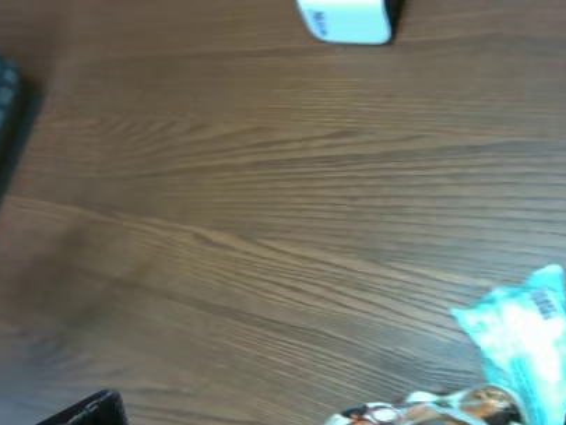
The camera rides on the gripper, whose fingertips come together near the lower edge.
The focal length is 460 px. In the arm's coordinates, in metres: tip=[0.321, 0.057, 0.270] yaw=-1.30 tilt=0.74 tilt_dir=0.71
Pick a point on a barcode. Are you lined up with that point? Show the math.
Barcode: pixel (540, 295)
Spot straight below the gripper: (475, 371)
Offset right in the image ≈ 0.050 m
Offset up in the image ≈ 0.054 m
Image right, in the arm's axes = (cos(yaw), sin(yaw)) = (cos(-1.30), sin(-1.30)) = (0.267, -0.964)
Image up, in the arm's axes = (-sin(yaw), cos(yaw)) = (0.964, 0.267)
Move = offset right × image right + offset up × image up = 0.050 × (0.267, -0.964) + 0.054 × (0.964, 0.267) = (0.065, -0.034) m
New position = tip + move = (0.321, 0.057) + (0.065, -0.034) = (0.386, 0.023) m
Distance to move = √(0.065² + (-0.034)²) = 0.073 m
Lined up (within 0.02 m)? 0.073 ≥ 0.02, so no
